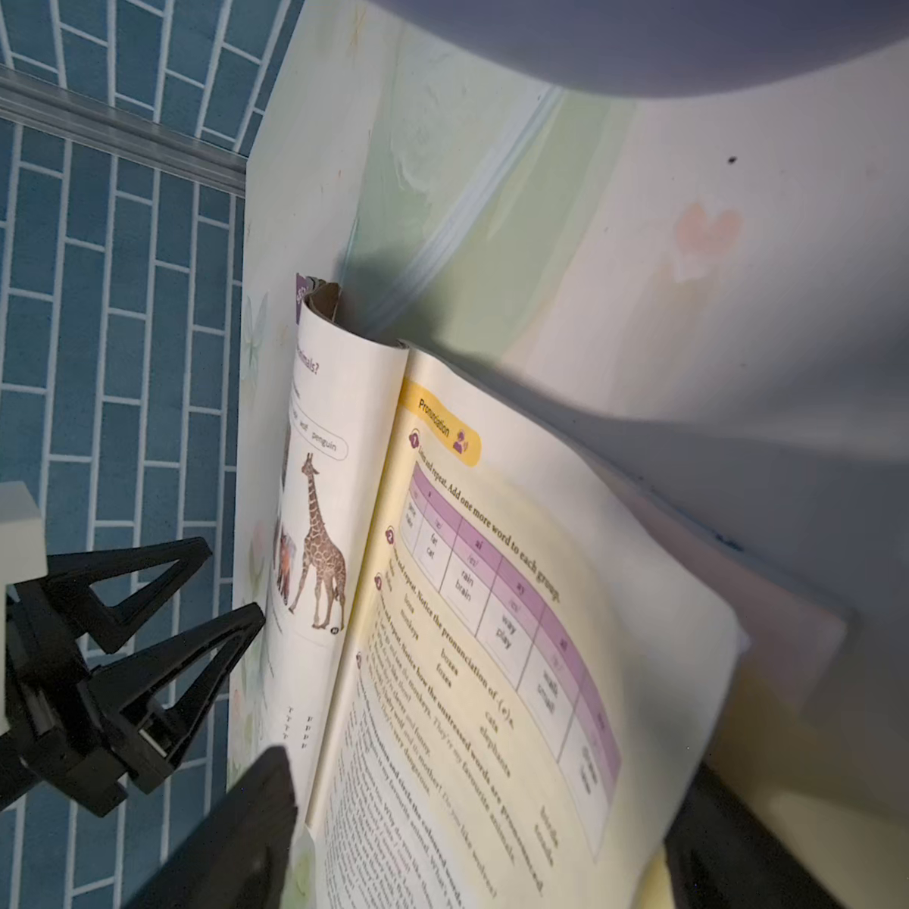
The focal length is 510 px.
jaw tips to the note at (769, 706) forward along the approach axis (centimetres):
0.7
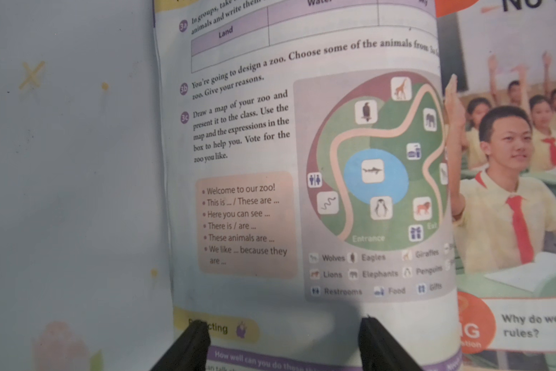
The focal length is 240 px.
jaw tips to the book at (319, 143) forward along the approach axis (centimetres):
3.1
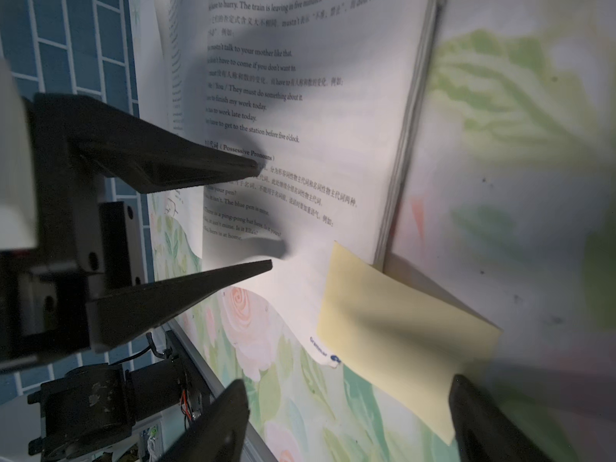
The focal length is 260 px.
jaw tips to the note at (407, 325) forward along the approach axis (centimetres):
2.0
